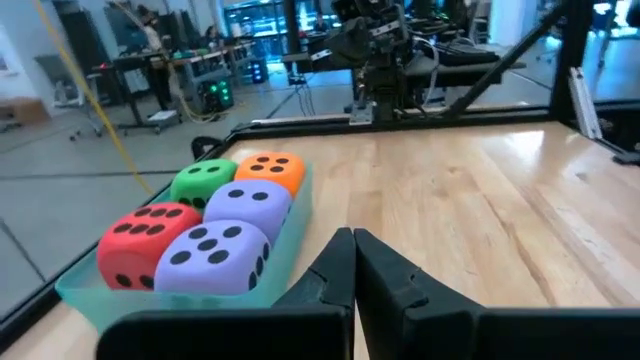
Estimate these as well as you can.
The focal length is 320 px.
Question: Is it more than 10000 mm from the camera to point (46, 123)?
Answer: Nope.

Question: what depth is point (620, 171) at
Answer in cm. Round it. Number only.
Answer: 46

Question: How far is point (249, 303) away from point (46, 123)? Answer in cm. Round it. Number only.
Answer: 661

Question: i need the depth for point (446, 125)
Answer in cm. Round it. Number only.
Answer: 70

